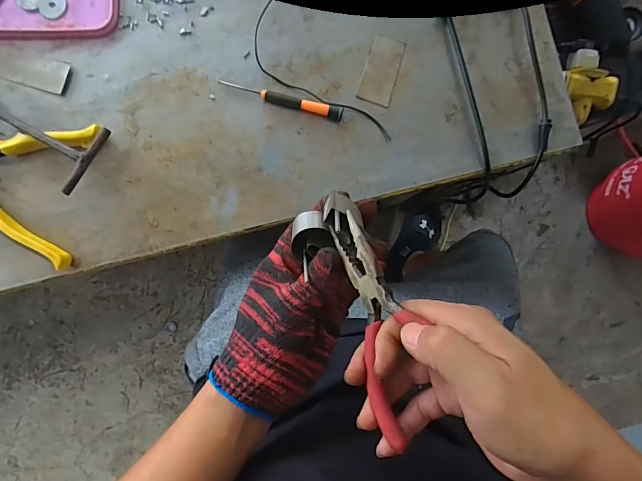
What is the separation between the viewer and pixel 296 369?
304mm

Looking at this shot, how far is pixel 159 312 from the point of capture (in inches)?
47.65

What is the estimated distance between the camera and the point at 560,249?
1290 mm

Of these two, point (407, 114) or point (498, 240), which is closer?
point (407, 114)

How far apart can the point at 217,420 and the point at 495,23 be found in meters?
0.529

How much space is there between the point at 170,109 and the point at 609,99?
644 millimetres

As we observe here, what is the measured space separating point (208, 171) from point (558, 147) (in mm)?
416

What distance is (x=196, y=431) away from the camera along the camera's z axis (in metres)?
0.297

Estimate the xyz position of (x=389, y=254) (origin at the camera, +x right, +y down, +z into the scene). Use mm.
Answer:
(198, 42, 1222)

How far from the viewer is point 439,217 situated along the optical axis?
1.235m

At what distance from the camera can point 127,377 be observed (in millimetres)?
1198

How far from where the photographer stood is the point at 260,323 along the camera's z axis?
0.298 m

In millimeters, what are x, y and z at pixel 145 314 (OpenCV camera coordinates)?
(-502, 211, 1205)

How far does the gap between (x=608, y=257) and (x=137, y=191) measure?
1.353m

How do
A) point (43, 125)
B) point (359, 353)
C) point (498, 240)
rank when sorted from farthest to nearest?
point (498, 240), point (43, 125), point (359, 353)

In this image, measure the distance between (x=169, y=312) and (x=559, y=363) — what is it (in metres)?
1.177

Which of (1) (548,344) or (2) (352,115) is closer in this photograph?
(2) (352,115)

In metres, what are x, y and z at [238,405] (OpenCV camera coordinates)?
(-0.058, 0.117, 0.299)

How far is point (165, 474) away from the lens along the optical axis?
0.287m

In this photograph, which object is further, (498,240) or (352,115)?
(498,240)

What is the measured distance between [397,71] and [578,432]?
0.420m

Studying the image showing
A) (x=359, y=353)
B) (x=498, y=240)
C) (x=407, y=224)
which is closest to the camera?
(x=359, y=353)

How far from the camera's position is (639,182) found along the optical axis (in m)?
1.059
